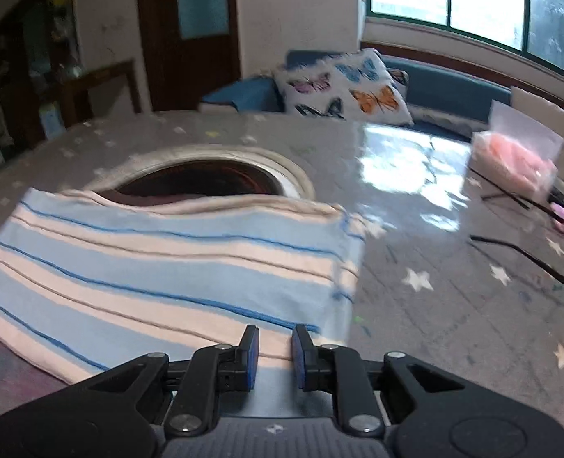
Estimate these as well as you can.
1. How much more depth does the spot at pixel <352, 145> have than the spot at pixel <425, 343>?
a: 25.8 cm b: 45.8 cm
a
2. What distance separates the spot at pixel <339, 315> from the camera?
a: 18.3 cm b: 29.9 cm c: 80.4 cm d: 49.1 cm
a
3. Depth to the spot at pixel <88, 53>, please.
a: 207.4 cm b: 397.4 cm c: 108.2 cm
a
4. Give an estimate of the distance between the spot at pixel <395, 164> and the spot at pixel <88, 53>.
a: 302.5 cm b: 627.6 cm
a
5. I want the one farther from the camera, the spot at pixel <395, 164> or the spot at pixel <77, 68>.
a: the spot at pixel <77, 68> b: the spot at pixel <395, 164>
a
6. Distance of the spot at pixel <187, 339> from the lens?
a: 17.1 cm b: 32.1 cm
a
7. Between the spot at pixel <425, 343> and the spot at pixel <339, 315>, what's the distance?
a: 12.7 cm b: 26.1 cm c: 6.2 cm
c
